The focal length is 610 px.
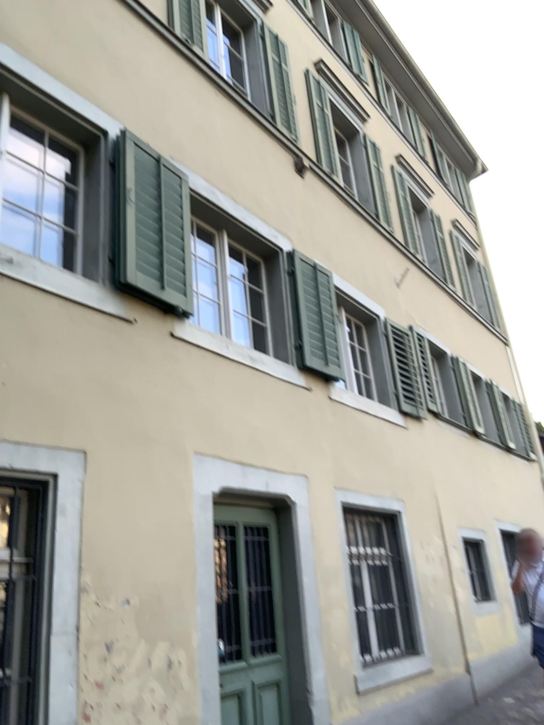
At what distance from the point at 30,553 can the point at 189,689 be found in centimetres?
123

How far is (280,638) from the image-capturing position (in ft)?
15.1

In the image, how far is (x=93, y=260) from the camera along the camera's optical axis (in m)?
4.02

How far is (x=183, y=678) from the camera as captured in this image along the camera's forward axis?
3.51 meters

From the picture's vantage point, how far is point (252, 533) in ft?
15.4

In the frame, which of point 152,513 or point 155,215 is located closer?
point 152,513

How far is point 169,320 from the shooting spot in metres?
4.26

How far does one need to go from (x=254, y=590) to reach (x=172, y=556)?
3.61 ft

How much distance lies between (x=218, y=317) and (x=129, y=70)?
1993 millimetres

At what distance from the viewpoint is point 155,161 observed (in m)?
4.53

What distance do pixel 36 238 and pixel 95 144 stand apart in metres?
1.07

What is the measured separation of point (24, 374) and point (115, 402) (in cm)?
61

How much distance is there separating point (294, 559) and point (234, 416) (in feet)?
4.07

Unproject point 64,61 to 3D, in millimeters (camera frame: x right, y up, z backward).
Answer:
(-1455, 2105, -4282)

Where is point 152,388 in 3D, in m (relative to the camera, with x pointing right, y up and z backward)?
(-0.78, -0.17, -3.97)

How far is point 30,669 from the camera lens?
2.95 m

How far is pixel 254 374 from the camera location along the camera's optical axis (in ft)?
16.3

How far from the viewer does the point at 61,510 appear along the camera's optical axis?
3177 millimetres

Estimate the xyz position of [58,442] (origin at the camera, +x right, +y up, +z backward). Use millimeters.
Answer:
(-1145, -430, -3285)
